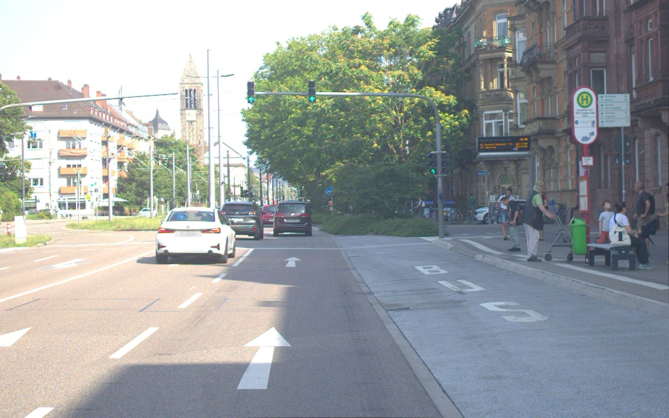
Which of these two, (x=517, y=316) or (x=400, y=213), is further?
(x=400, y=213)

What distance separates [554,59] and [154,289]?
1791 inches

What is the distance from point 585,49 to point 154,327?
39.0 meters

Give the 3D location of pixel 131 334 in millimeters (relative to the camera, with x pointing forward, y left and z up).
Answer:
(14180, 2390, -1530)

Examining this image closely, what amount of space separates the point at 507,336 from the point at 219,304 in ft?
20.8

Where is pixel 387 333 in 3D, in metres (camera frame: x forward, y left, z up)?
(14.24, -0.66, -1.53)

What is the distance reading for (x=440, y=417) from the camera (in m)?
8.62

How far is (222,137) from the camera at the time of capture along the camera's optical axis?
65835mm

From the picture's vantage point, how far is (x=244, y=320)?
52.3ft

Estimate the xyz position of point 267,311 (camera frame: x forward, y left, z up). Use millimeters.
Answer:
(17213, 931, -1536)

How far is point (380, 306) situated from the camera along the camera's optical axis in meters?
18.1

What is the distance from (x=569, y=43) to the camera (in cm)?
5878

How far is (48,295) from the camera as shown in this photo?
66.3 feet

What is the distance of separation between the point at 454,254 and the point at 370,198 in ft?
76.5

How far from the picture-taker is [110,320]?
15.8 m

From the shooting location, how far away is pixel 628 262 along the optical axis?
2136 centimetres

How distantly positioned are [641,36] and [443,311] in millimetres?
33139

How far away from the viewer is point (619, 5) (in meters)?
49.0

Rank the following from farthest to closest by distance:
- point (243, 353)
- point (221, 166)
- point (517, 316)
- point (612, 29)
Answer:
1. point (221, 166)
2. point (612, 29)
3. point (517, 316)
4. point (243, 353)

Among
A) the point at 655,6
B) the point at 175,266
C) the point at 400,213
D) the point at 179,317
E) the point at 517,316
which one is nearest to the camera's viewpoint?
the point at 517,316

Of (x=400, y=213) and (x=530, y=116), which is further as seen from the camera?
(x=530, y=116)

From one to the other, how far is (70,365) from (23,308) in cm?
683

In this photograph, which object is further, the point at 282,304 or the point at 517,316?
the point at 282,304
